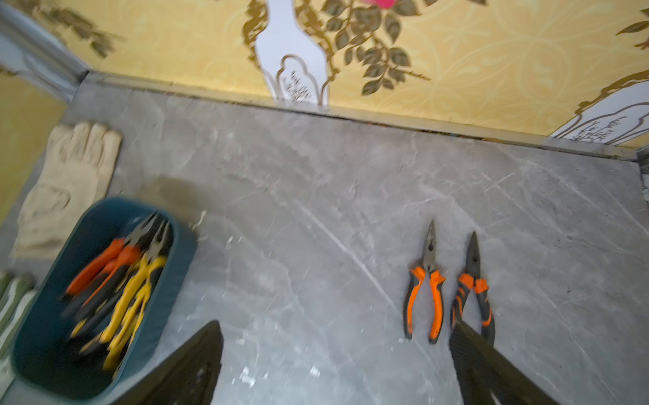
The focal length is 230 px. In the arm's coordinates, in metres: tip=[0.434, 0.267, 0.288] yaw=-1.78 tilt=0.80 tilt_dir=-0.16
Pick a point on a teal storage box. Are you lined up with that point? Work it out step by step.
Teal storage box: pixel (77, 381)
Going straight down, the gripper lands at: (340, 300)
Offset right in the picture ≈ -0.355 m
Offset up in the picture ≈ -0.097 m
Picture right, in the arm's axes = (cos(yaw), sin(yaw)) = (cos(-1.78), sin(-1.78)) = (-0.208, -0.978)
Picture up, in the arm's axes = (-sin(yaw), cos(yaw)) = (0.978, -0.208)
Move = offset right · picture right + offset up · picture up = -0.355 · (-0.208, -0.978) + (-0.097) · (0.978, -0.208) = (-0.021, 0.367) m
Target = tip + move = (0.434, 0.267) + (-0.021, 0.367) = (0.413, 0.634) m
Length of the move = √((-0.021)² + 0.367²) = 0.368 m
Lined up (within 0.02 m)? 0.368 ≥ 0.02, so no
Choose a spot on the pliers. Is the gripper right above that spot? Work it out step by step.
Pliers: pixel (427, 269)
Going straight down, the gripper lands at: (340, 300)
Offset right in the picture ≈ 0.135 m
Offset up in the picture ≈ 0.043 m
Picture right, in the arm's axes = (cos(yaw), sin(yaw)) = (cos(-1.78), sin(-1.78)) = (-0.208, -0.978)
Picture up, in the arm's axes = (-sin(yaw), cos(yaw)) = (0.978, -0.208)
Move = offset right · picture right + offset up · picture up = 0.135 · (-0.208, -0.978) + 0.043 · (0.978, -0.208) = (0.014, -0.141) m
Target = tip + move = (0.434, 0.267) + (0.014, -0.141) = (0.448, 0.126) m
Length of the move = √(0.014² + (-0.141)²) = 0.142 m
Lined up (within 0.02 m)? 0.142 ≥ 0.02, so no
